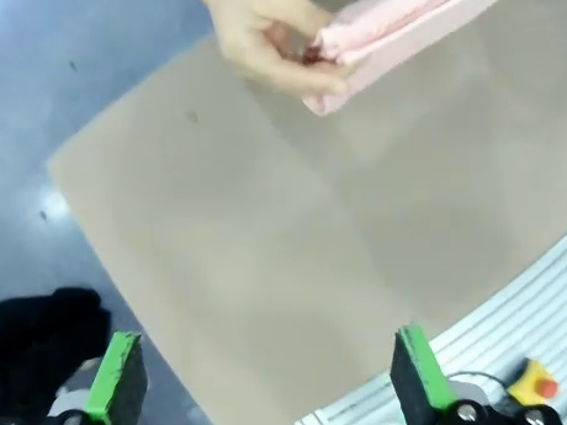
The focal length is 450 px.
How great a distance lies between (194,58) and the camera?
68.1 centimetres

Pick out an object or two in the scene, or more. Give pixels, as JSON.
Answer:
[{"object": "towel", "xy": [445, 0]}]

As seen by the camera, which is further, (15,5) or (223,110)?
(15,5)

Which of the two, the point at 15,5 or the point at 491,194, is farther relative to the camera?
the point at 15,5

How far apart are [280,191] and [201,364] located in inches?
11.77

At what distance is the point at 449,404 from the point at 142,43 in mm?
1749

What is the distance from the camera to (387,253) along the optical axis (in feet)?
2.167

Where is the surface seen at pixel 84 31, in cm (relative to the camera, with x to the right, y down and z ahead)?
(-81.0, -74.5, 160.5)

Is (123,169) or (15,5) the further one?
(15,5)

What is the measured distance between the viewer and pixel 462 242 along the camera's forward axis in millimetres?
654

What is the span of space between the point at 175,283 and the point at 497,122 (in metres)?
0.571

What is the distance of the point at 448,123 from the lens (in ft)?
2.154

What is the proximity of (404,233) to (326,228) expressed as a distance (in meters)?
0.120

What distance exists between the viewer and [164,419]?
1.636 metres

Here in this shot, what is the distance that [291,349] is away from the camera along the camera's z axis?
66.7 centimetres

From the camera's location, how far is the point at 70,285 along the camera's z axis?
5.273 feet

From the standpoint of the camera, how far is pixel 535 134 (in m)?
0.648

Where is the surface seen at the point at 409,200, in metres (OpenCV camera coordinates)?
(0.191, -0.019, 0.659)
